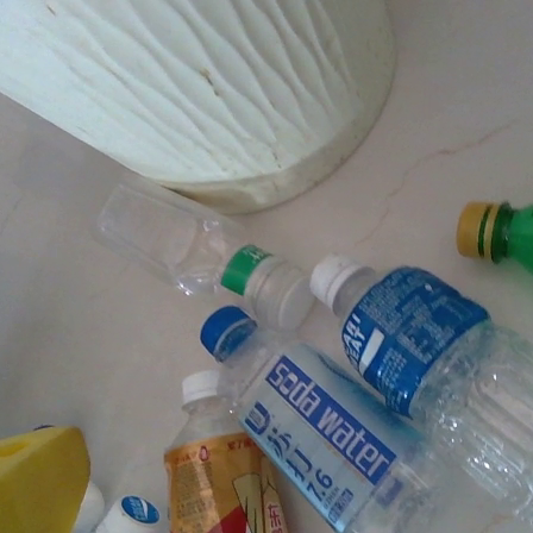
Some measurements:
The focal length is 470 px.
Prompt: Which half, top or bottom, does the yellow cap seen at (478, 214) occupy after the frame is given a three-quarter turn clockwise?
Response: Top

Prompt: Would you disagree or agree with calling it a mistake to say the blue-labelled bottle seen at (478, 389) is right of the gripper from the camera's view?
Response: Disagree

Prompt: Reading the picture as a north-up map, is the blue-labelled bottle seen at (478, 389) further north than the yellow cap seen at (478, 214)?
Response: No

